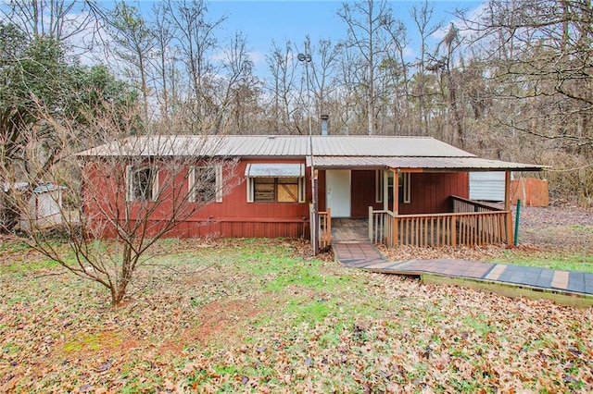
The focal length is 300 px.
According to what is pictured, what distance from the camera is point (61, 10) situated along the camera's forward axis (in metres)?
3.93

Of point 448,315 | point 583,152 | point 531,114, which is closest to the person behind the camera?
point 448,315

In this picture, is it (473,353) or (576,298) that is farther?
(576,298)

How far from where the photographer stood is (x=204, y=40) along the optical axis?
1980 cm

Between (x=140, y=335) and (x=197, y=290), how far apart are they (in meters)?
1.44

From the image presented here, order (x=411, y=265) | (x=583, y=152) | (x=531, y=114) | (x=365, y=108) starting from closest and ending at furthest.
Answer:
(x=411, y=265)
(x=531, y=114)
(x=583, y=152)
(x=365, y=108)

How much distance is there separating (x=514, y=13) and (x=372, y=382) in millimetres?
6782

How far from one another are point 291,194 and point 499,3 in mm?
7193

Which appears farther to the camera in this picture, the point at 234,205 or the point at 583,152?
the point at 583,152

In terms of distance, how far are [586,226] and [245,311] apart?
1277 centimetres

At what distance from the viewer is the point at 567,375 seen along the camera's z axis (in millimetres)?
2941

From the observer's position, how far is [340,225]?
10070mm

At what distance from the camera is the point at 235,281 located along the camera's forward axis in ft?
18.9

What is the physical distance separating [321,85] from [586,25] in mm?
17145

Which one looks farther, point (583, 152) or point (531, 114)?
point (583, 152)

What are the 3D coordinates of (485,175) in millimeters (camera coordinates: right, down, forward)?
(9879, -1141, 15711)

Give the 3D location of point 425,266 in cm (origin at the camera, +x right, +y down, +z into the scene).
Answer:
(257, 139, 596)

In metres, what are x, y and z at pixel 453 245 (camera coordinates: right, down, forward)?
(4.37, 1.35, 8.35)

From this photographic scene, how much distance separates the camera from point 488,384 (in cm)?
289

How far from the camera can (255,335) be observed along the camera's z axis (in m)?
3.78

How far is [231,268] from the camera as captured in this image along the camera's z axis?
6758mm

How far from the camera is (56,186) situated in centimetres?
398

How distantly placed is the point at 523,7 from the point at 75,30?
282 inches
